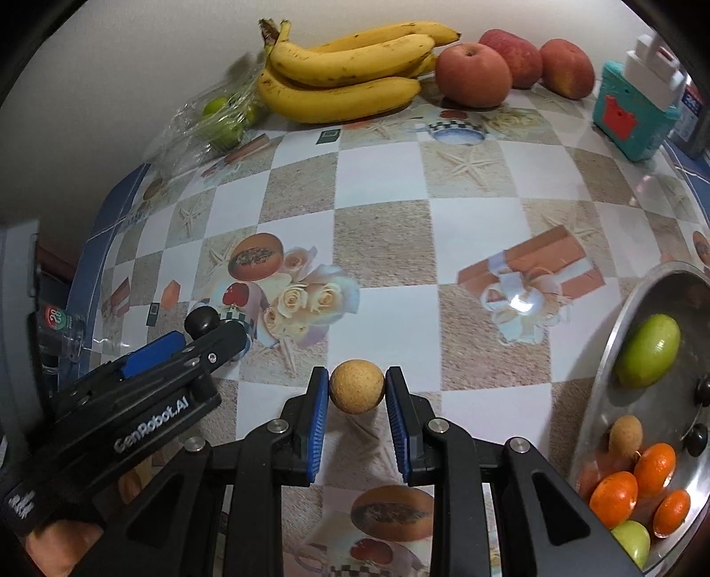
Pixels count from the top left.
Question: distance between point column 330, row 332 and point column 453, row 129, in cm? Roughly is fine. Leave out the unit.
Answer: 19

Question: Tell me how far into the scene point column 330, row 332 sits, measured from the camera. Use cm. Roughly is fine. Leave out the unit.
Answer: 16

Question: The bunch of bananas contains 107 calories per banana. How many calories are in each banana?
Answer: 107 calories

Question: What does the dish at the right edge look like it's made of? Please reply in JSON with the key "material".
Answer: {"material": "metal"}

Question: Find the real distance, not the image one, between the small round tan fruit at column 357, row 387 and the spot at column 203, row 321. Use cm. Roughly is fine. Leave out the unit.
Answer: 13

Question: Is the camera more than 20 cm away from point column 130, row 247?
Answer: Yes.

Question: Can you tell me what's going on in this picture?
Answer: A black gripper holds a small round tan item above a table with a patterned covering, with various fruits set around it.

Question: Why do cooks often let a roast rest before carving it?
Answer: Resting helps the meat hold on to its juices when it is cut.

